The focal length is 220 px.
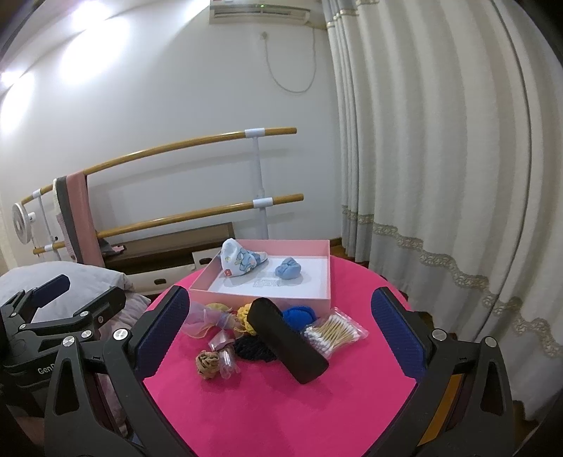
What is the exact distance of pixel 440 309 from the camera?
3.011 ft

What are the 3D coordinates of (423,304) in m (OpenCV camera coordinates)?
(0.895, 0.487, 1.064)

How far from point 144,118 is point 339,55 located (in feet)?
5.087

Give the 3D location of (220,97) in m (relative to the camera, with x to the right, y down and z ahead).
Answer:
(-0.440, -0.973, 1.391)

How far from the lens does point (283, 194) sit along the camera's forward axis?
5.931ft

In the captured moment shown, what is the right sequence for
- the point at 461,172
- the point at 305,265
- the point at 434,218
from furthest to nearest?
the point at 434,218
the point at 461,172
the point at 305,265

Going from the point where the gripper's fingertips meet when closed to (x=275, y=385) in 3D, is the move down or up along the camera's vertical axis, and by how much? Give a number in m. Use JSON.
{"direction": "down", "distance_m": 0.195}

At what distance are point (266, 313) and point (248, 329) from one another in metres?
0.059

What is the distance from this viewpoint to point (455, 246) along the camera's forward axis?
81.7cm

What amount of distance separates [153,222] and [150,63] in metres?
1.287

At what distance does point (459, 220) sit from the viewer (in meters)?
0.797

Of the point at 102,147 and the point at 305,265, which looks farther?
the point at 102,147

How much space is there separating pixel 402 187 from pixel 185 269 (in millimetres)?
1525

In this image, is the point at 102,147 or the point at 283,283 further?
the point at 102,147

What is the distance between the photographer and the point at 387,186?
4.108 feet

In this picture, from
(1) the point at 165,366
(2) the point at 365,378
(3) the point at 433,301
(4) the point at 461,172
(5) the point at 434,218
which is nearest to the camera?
(2) the point at 365,378

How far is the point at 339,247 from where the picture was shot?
2064mm

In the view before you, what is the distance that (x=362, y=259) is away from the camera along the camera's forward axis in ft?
5.522

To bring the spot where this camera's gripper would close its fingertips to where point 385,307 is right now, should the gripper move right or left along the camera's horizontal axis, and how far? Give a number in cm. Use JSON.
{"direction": "right", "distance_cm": 5.1}

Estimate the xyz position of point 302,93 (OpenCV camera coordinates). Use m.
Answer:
(0.193, -1.085, 1.537)

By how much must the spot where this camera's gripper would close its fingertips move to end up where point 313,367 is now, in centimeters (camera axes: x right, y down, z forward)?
(4.2, 14.0, 9.9)

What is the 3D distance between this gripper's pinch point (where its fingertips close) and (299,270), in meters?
0.370

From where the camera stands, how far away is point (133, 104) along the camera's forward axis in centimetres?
120.3

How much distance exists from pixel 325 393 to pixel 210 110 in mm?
1713

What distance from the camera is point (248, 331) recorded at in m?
0.313

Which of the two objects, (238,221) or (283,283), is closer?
(283,283)

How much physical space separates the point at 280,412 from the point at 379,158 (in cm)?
137.0
